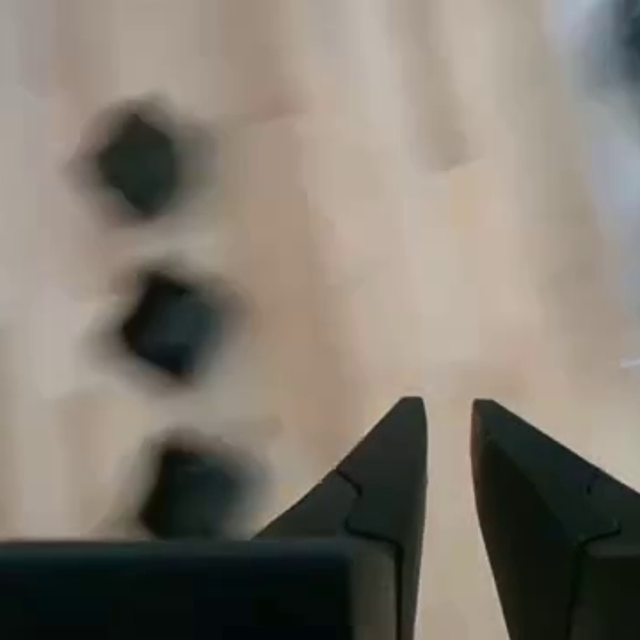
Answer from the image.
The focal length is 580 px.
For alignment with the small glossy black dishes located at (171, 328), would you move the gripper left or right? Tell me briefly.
The answer is left.

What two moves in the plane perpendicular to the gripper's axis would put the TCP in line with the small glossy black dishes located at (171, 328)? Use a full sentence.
It's 7.3in to the left and 4.3in down in the gripper's frame.

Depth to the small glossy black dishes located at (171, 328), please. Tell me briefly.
Looks like 18.0in.

